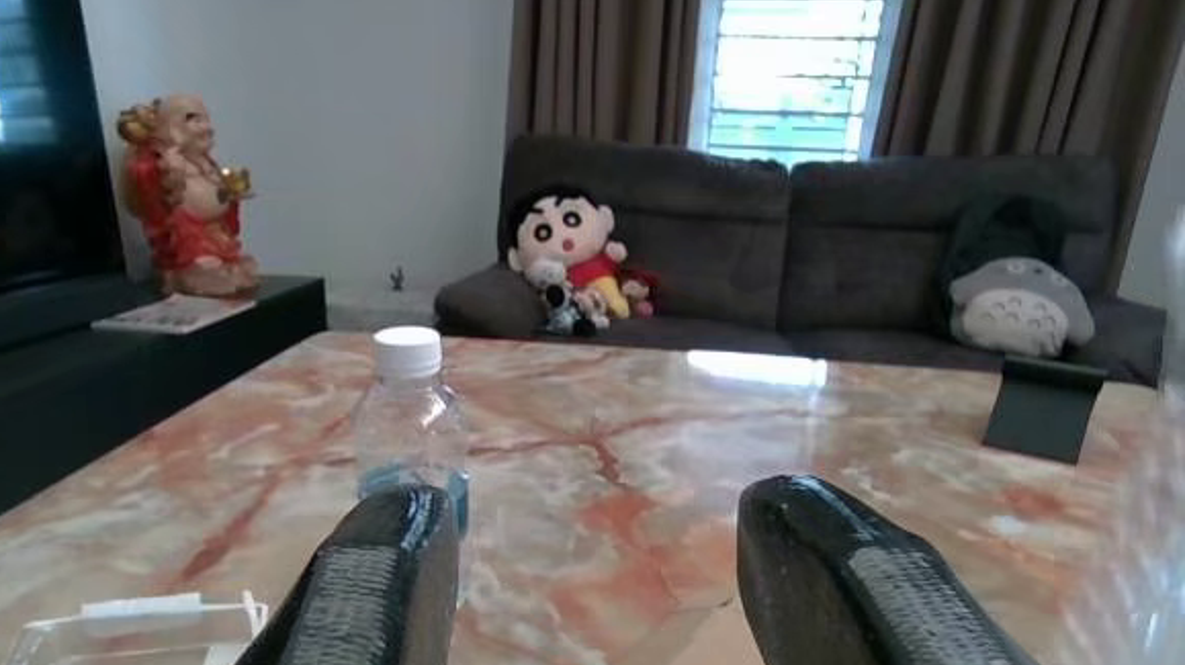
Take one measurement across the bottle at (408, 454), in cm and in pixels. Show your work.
True size ≈ 4.9 cm
Endpoints: (358, 456), (466, 452)
Size in pixels = √((466 - 358)² + (456 - 452)²) = 108 px
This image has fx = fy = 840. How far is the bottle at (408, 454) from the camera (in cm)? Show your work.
Depth = focal length · true size / size in pixels = 840 · 4.9 / 108 = 38.1 cm
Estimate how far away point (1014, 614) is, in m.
0.417
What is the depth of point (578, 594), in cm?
42.6
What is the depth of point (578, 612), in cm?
40.9
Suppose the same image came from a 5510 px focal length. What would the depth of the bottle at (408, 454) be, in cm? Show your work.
Depth = focal length · true size / size in pixels = 5510 · 4.9 / 108 = 250.0 cm
